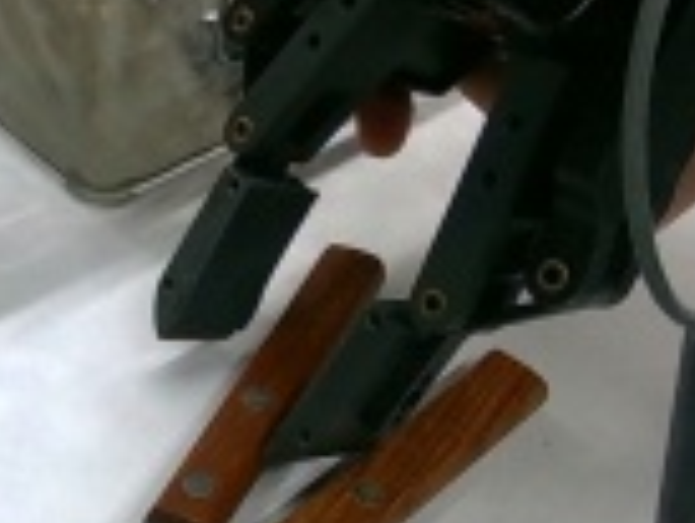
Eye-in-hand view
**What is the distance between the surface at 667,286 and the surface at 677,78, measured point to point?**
3.6 cm

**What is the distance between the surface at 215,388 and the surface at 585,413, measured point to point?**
8.7 cm

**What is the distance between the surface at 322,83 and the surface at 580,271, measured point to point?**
6.4 cm

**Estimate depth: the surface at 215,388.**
24.0 cm

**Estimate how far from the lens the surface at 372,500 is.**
21.2 cm

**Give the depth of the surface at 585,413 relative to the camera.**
26.5 cm

